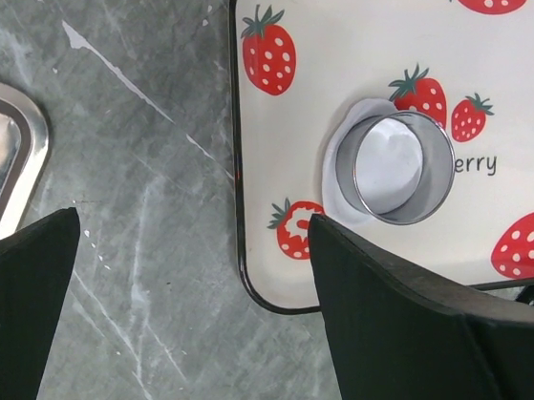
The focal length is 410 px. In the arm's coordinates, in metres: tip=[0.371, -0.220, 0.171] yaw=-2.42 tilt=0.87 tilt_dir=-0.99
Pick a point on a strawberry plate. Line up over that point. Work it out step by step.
Strawberry plate: pixel (471, 37)
Going straight down, the gripper lands at: (166, 189)
Offset right in the picture ≈ 0.244 m
Offset up in the picture ≈ 0.124 m
Picture right, in the arm's axes = (cos(yaw), sin(yaw)) = (cos(-2.42), sin(-2.42)) = (-0.751, -0.661)
Picture up, in the arm's axes = (-sin(yaw), cos(yaw)) = (0.661, -0.751)
Move = offset right × picture right + offset up × picture up = 0.244 × (-0.751, -0.661) + 0.124 × (0.661, -0.751) = (-0.101, -0.254) m
New position = tip + move = (0.371, -0.220) + (-0.101, -0.254) = (0.270, -0.474) m
Length of the move = √((-0.101)² + (-0.254)²) = 0.273 m
Lined up already (within 0.02 m)? 0.273 ≥ 0.02, so no
